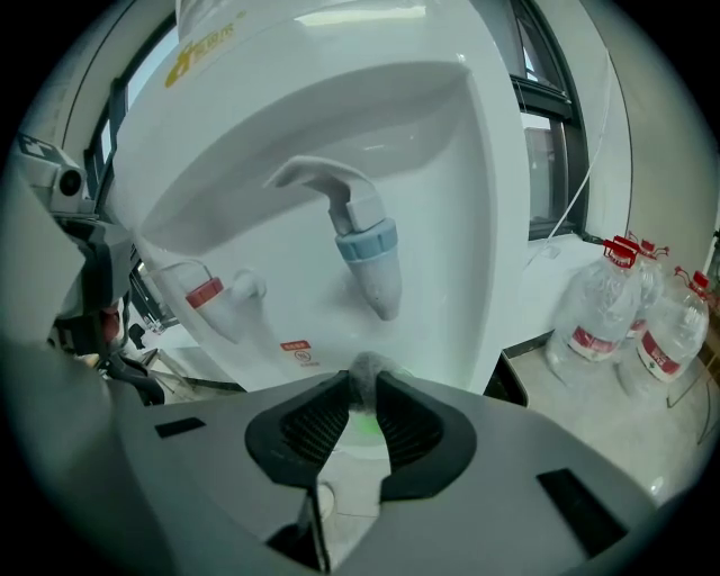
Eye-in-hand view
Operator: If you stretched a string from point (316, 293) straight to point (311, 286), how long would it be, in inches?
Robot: Approx. 0.3 in.
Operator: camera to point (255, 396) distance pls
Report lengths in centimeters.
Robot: Approx. 6.2 cm.
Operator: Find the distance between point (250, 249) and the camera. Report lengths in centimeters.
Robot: Approx. 12.4 cm.
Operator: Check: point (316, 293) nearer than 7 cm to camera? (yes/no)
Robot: No.
